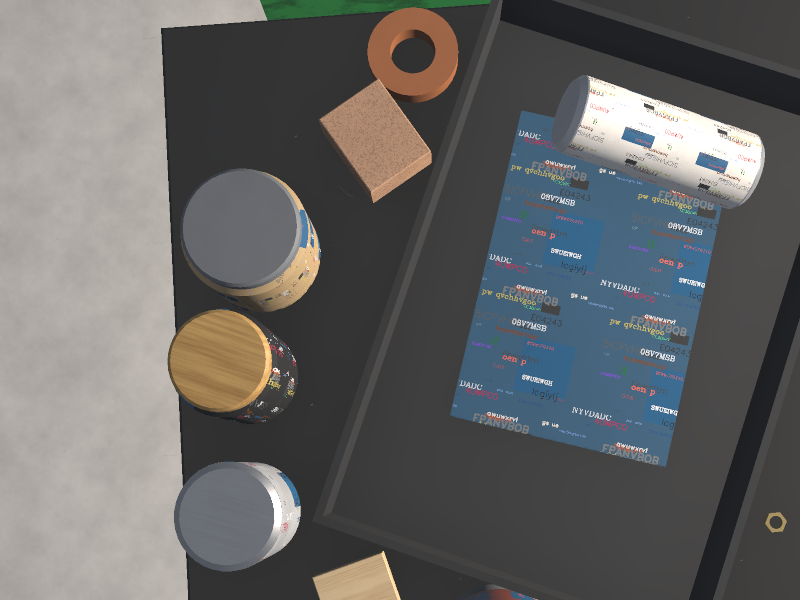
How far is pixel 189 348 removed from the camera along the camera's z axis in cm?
81.6

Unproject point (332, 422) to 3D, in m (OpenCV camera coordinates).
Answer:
(-0.047, 0.085, 0.957)

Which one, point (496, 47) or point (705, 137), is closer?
point (705, 137)

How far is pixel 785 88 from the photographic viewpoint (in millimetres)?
928

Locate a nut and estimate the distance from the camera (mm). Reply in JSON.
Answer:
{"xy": [779, 527], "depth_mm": 935}

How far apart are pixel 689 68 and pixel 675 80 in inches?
1.00

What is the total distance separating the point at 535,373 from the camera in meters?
0.940

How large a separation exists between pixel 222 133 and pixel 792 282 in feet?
1.354

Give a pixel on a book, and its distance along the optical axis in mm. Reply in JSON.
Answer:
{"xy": [585, 304], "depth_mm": 945}

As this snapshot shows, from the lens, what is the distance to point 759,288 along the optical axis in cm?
95.7

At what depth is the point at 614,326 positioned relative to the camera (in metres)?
0.943

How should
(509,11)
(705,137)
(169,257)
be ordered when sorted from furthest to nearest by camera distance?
(169,257), (509,11), (705,137)

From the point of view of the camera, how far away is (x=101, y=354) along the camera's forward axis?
6.165 feet

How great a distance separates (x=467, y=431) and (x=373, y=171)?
19.1 centimetres

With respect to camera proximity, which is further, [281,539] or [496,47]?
[496,47]

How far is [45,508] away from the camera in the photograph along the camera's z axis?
6.088 feet

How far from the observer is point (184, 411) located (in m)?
0.961

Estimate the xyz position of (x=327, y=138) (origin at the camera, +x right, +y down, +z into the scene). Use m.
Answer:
(-0.052, -0.115, 0.980)

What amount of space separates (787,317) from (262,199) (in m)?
0.359
